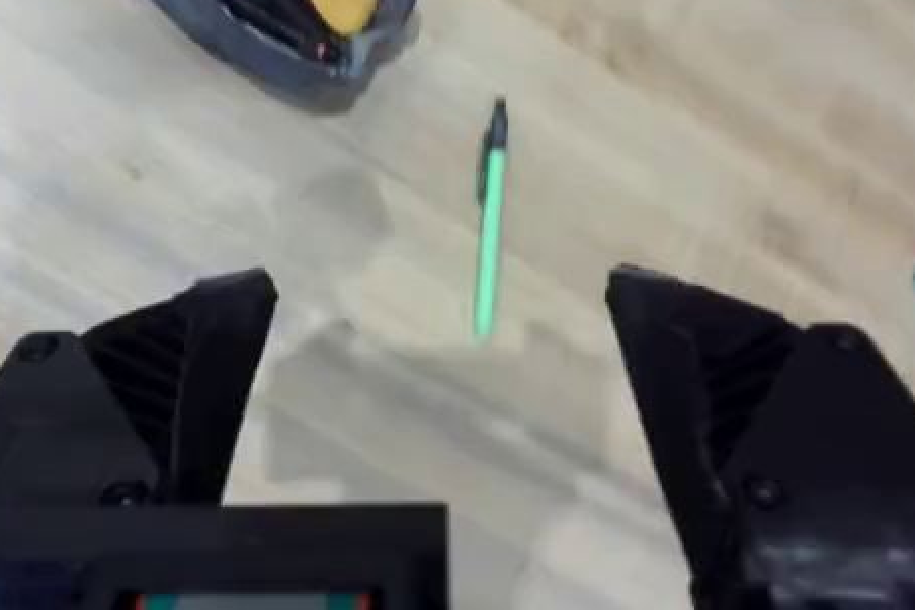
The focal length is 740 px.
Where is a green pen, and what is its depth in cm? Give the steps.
Position in the image: (496, 132)
Edge pixels: (481, 339), (496, 102)
Size in pixels = √((496 − 481)² + (339 − 102)²) = 237 px
Actual size ≈ 14.2 cm
Depth = focal length × actual size / size in pixels = 740 × 14.2 / 237 = 44.3 cm
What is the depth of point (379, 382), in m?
0.424
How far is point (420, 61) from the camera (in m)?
0.449
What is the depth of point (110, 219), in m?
0.410
